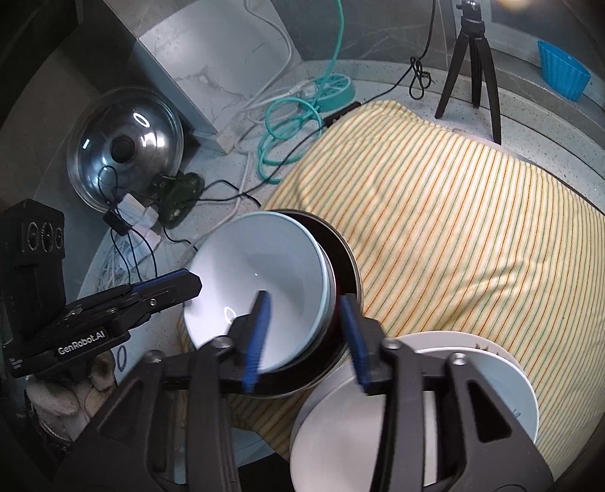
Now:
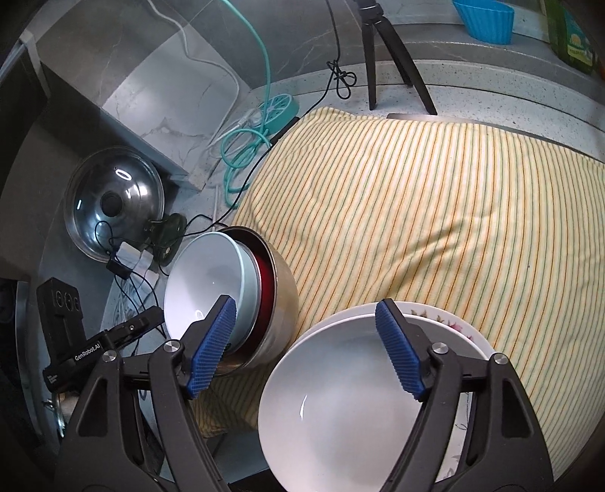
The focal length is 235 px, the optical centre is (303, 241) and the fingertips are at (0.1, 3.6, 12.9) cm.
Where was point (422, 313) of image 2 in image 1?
[484, 348]
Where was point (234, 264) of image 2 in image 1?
[301, 257]
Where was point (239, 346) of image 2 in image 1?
[300, 361]
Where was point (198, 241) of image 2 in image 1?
[250, 219]
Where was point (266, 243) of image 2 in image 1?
[342, 239]
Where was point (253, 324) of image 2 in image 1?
[322, 336]
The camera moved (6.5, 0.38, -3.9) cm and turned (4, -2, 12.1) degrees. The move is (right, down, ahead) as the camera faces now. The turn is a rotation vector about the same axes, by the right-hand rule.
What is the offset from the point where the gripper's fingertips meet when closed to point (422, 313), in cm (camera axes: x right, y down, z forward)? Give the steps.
In image 1: (484, 348)
Lens distortion: too large to triangulate
Estimated depth: about 14.8 cm
Right of the camera: about 8.6 cm
Down from the camera: about 5.2 cm
From the fingertips = (right, down, depth) - fingertips = (8.6, 5.2, 14.8) - (0.1, 3.6, 12.9) = (8.5, 1.6, 1.9) cm
Between the fingers? no
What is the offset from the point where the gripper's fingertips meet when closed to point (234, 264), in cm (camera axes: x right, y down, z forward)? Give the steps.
In image 1: (301, 257)
Lens distortion: small
Without the rotation = (301, 257) rotated by (-4, 2, -12.1) degrees = (314, 273)
Shift in x = 314 - 234 = 80 px
Pixels from centre = 314 - 303 = 11 px
Depth = (focal length * move right - pixels from centre * move ahead) / shift = (235 * 6.5 - 11 * (-3.9)) / 80 = (1527.5 - (-42.9)) / 80 = 1570.4 / 80 = 19.6 cm
Right of the camera: about -5.9 cm
Down from the camera: about 2.0 cm
From the fingertips = (right, down, depth) - fingertips = (-5.9, 2.0, 19.6) - (0.1, 3.6, 12.9) = (-6.0, -1.6, 6.7) cm
Between the fingers? no
